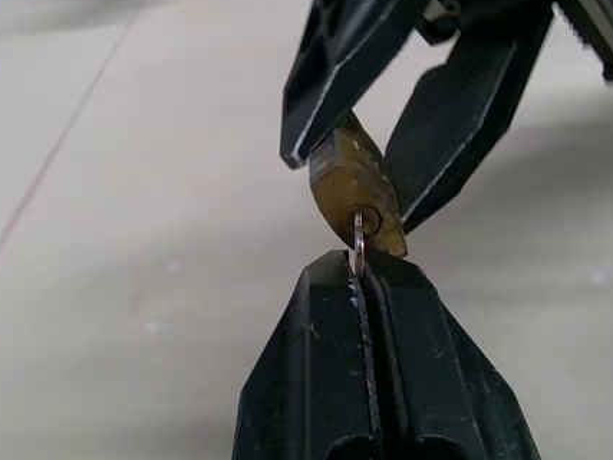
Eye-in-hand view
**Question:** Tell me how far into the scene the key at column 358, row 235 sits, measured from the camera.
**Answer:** I'd say 9.8 cm.

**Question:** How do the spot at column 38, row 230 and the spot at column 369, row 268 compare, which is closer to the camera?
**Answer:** I'd say the spot at column 369, row 268.

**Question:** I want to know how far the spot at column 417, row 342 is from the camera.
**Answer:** Approximately 6.8 cm.

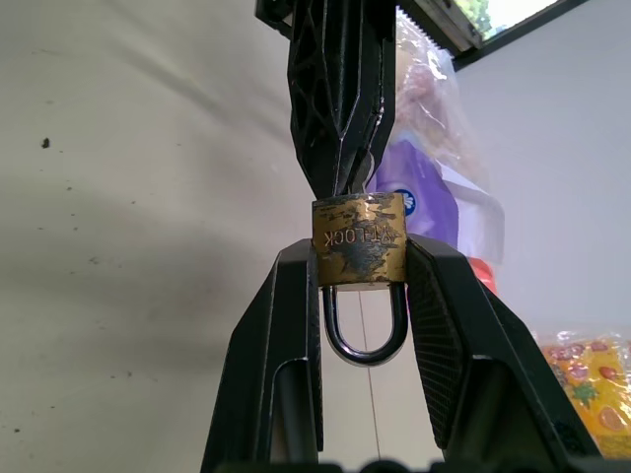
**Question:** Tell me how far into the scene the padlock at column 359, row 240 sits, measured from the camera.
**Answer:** I'd say 9.5 cm.

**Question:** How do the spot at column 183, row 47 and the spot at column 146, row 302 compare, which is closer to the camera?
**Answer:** I'd say the spot at column 146, row 302.

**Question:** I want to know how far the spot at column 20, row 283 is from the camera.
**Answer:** Approximately 13.5 cm.

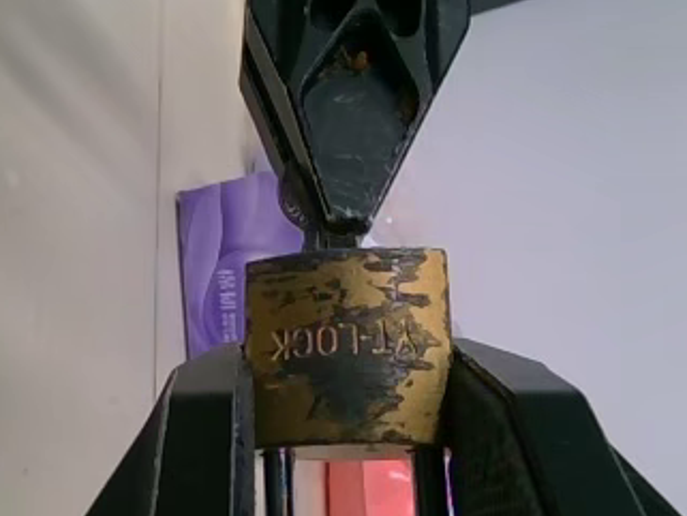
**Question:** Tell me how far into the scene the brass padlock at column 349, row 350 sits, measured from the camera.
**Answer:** I'd say 9.6 cm.

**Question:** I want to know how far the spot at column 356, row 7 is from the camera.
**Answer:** Approximately 10.6 cm.

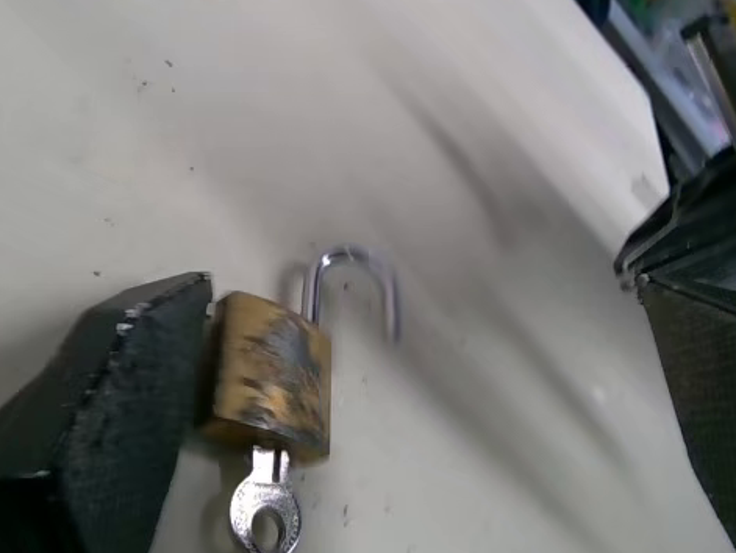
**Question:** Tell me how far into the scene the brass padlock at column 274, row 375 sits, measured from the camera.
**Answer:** I'd say 9.9 cm.

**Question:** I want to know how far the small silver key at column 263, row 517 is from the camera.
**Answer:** Approximately 9.5 cm.

